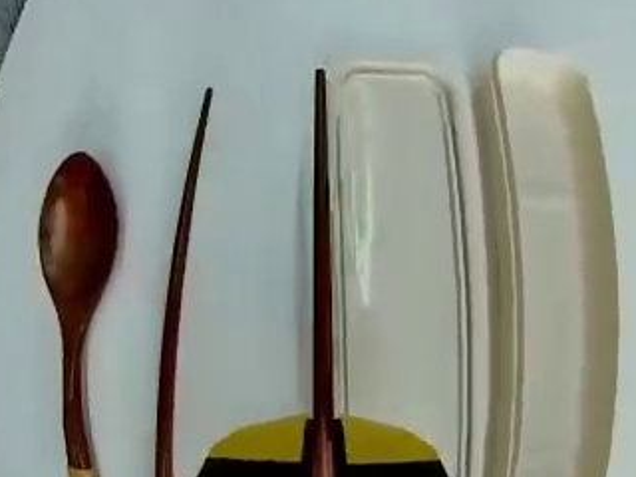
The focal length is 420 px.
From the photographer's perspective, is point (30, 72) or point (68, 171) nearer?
point (68, 171)

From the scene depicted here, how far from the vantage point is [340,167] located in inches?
6.62

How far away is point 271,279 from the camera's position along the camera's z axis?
0.161 metres

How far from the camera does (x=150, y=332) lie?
156mm

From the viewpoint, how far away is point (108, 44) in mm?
176

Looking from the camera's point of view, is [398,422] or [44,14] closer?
[398,422]

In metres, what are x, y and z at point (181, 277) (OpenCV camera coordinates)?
(-0.054, 0.015, 0.160)

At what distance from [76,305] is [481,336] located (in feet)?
0.541

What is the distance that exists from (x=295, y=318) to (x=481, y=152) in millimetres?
105

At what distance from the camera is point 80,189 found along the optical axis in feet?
0.485

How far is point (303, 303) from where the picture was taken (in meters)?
0.160

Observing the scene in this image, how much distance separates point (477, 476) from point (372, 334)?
0.265 feet

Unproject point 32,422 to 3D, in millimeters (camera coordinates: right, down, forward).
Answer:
(-130, 85, 147)

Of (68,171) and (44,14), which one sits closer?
(68,171)

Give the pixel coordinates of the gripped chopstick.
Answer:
(320, 342)

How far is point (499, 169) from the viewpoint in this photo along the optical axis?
16.4 centimetres

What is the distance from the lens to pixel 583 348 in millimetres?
151

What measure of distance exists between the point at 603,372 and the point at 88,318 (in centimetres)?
21.6
